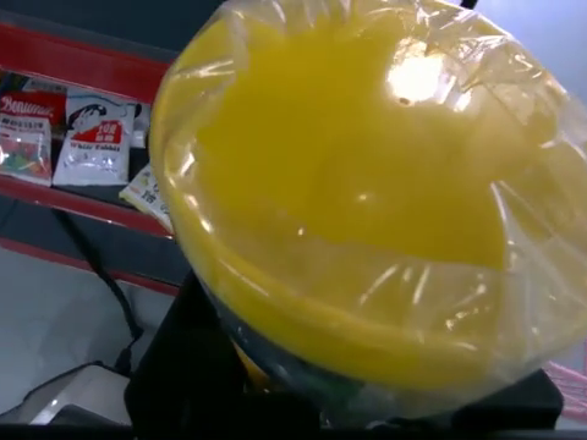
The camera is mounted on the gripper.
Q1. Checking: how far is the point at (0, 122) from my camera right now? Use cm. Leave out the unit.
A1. 73.1

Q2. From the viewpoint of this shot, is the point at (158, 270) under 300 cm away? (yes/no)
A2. yes

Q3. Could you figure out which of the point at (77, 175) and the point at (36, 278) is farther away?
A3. point at (36, 278)

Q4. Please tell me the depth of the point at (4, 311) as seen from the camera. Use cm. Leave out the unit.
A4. 112.9

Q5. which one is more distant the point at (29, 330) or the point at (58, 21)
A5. point at (29, 330)

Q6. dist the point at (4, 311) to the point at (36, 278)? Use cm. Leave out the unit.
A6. 11.8

